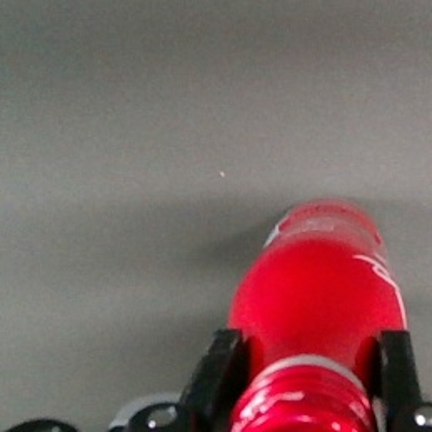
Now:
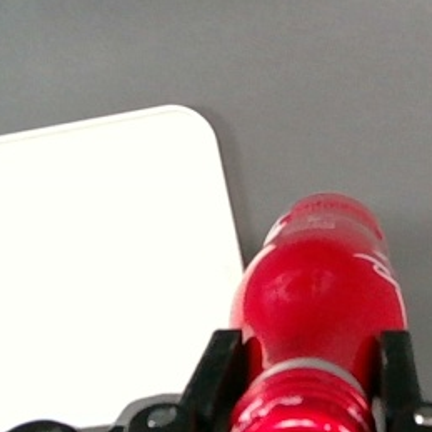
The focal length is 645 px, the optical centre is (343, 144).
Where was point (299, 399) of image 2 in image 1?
moved
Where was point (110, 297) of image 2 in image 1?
out of view
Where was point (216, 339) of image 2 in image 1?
on the gripper
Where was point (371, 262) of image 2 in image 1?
moved
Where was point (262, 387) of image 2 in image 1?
moved
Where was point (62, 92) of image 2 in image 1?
out of view
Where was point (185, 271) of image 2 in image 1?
out of view
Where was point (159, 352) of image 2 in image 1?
out of view
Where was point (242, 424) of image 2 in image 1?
moved
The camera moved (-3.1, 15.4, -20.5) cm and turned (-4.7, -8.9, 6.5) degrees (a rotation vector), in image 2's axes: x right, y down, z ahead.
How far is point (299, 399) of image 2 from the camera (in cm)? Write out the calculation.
In image 1: it moved, so can't triangulate
Depth by eye ~ 11.7 cm
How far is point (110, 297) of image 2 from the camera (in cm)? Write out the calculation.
In image 1: out of view, so can't triangulate
Depth by eye ~ 55.5 cm
